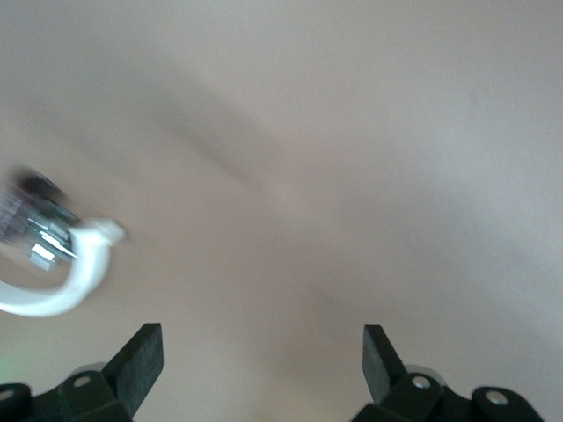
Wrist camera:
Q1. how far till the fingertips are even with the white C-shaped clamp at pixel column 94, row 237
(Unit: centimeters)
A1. approx. 12.7 centimetres

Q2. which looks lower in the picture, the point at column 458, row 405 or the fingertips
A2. the point at column 458, row 405

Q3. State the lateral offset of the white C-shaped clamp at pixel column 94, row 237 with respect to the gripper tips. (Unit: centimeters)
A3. left 15.1 centimetres

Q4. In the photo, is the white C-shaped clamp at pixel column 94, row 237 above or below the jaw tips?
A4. above

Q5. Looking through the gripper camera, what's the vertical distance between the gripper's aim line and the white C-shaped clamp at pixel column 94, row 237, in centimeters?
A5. up 3.2 centimetres

